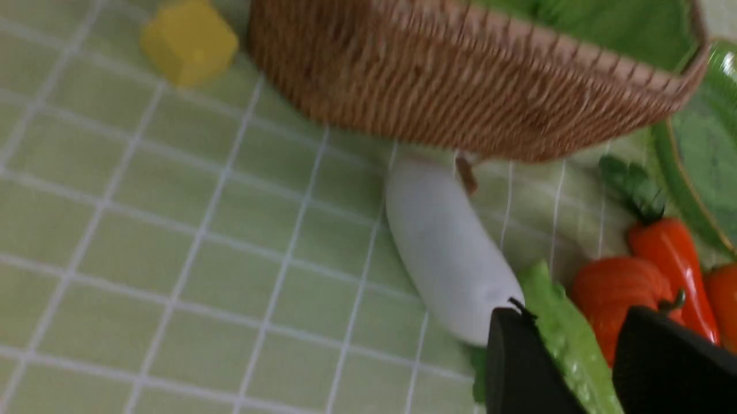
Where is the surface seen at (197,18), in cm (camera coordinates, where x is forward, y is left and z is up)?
(26.7, 8.9, 10.0)

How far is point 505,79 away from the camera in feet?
0.866

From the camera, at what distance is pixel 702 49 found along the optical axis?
1.012 ft

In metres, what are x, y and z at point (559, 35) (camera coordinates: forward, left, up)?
(0.253, -0.091, 0.086)

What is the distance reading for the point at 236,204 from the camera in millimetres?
284

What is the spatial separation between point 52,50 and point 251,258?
14.4 cm

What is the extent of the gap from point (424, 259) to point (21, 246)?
197 millimetres

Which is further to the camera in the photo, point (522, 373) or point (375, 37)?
point (375, 37)

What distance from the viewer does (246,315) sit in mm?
270

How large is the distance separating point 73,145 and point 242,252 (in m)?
0.096

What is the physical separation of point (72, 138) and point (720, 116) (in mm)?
594

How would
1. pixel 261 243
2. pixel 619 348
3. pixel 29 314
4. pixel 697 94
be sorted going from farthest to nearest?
1. pixel 697 94
2. pixel 261 243
3. pixel 29 314
4. pixel 619 348

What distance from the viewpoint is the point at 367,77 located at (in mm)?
265

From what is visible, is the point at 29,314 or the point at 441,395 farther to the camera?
the point at 441,395

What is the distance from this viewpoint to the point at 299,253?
0.963 ft

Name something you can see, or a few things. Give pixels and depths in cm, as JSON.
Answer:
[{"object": "cucumber", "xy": [561, 328], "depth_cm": 31.3}, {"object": "radish", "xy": [443, 253], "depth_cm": 29.3}]

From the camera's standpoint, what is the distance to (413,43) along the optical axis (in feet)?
0.781

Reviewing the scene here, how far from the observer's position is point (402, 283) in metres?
0.321
